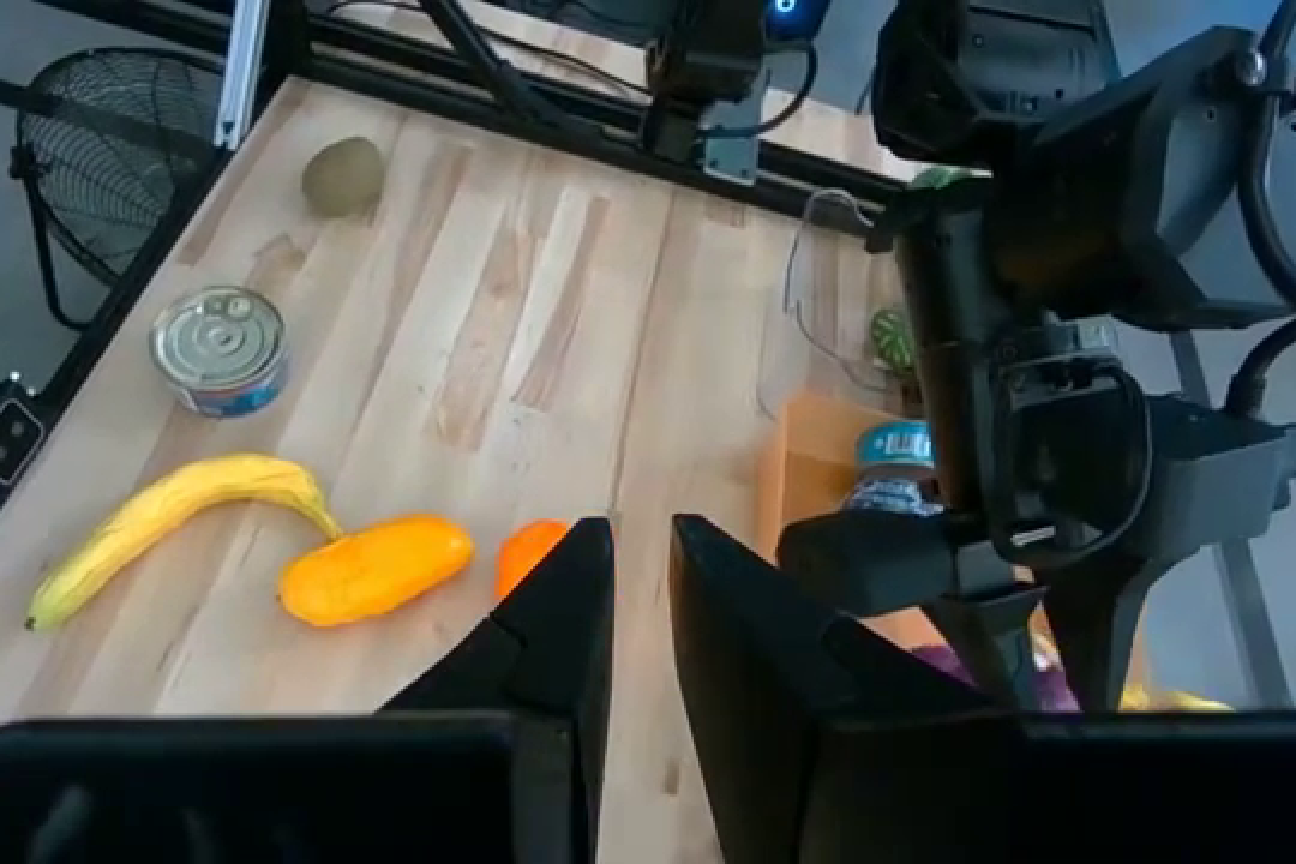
depth of the brown kiwi
A: 44.8 inches
B: 24.4 inches
C: 13.3 inches
-> B
Does the brown kiwi stretch wider than 4 inches?
A: Yes
B: No
-> B
